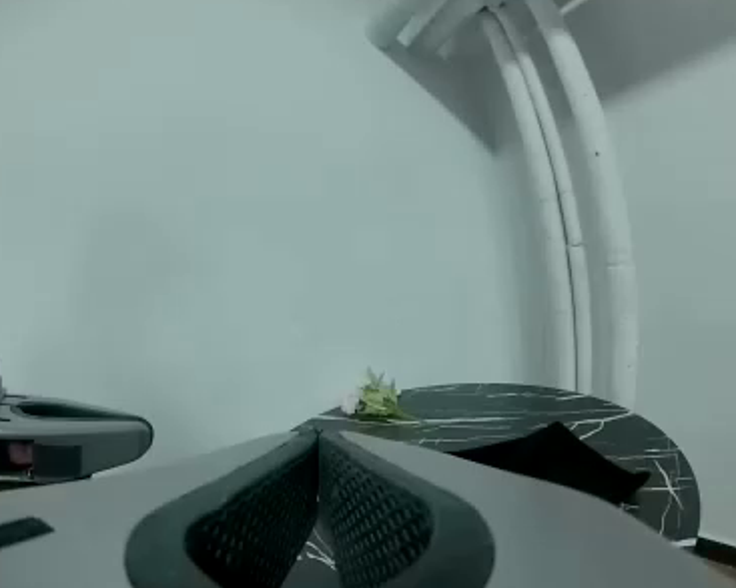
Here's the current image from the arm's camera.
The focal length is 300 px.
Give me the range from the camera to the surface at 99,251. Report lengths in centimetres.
55.3 centimetres.
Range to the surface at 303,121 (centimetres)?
82.4 centimetres.
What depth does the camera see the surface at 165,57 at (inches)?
24.5 inches.
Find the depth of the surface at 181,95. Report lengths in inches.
25.7 inches.
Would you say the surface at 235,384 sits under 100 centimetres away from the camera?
Yes.
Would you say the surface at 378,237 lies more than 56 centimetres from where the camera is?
Yes.
